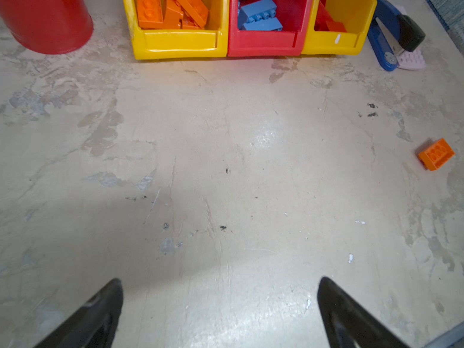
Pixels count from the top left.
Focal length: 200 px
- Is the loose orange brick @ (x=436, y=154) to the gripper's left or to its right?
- Right.
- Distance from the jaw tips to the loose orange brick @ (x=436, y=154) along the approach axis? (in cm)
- Approximately 24.0 centimetres.
